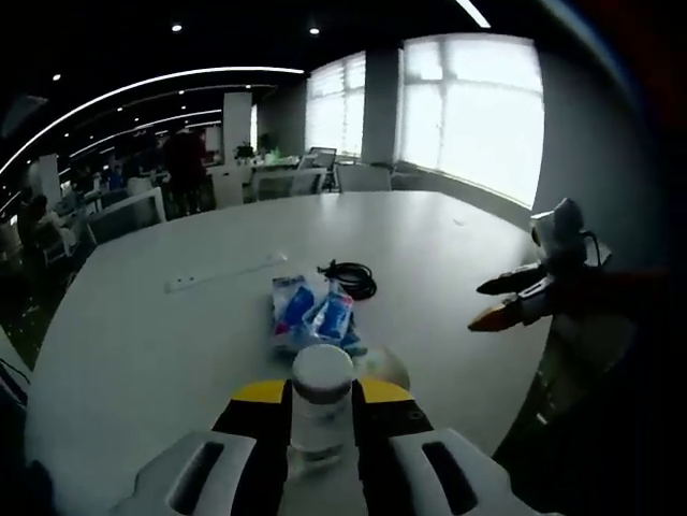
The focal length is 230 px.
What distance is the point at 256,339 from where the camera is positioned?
340 millimetres

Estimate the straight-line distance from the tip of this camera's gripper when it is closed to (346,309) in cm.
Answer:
21.1

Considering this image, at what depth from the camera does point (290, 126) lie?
416.3 cm

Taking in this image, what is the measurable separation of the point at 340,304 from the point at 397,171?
9.047 ft

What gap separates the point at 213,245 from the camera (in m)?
0.599

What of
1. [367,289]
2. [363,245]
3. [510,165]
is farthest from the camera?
[510,165]

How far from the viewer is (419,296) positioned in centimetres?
43.0

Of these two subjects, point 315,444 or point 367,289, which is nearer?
point 315,444

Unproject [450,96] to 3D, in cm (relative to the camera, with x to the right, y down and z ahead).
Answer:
(124.6, -189.1, 165.7)

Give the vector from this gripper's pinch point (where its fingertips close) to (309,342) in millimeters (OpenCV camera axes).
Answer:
(-32, 46, 182)

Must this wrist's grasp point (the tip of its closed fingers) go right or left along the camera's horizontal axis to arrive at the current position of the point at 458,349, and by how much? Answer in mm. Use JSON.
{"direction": "right", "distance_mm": 206}

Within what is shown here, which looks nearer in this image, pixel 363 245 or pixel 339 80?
pixel 363 245

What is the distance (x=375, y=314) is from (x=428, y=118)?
266.8cm

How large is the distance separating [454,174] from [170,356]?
106.05 inches

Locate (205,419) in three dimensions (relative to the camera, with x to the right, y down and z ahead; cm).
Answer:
(-16.9, 19.3, 21.8)

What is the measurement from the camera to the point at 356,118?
115.78 inches

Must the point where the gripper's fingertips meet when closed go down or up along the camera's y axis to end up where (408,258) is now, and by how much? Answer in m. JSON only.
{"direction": "up", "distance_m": 0.086}

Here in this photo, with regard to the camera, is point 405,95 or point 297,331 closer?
point 297,331

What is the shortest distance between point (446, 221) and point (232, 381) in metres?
0.834

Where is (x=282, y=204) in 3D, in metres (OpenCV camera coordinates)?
(-0.213, -0.280, 0.900)

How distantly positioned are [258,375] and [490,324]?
0.302 m

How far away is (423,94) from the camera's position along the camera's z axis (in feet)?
6.230

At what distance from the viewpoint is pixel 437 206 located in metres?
0.942

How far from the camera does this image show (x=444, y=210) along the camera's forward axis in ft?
2.992

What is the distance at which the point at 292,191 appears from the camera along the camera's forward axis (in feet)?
3.808

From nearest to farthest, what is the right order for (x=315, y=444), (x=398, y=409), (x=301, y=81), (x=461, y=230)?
(x=398, y=409)
(x=315, y=444)
(x=461, y=230)
(x=301, y=81)

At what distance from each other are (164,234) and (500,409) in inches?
42.11
